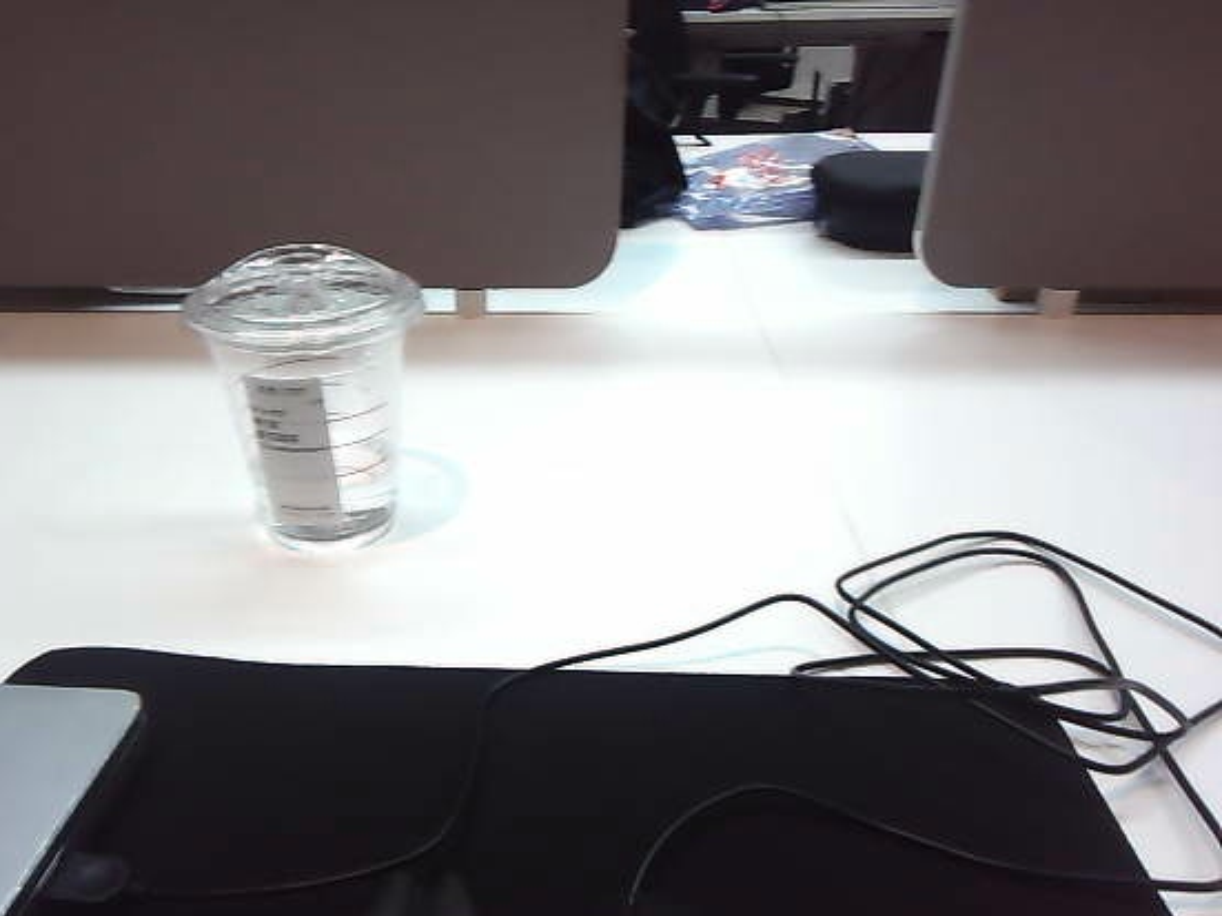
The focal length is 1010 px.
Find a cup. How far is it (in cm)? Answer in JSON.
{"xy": [302, 322], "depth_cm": 38.3}
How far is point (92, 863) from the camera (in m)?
0.269
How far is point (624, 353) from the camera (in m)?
0.652
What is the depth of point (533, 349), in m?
0.663
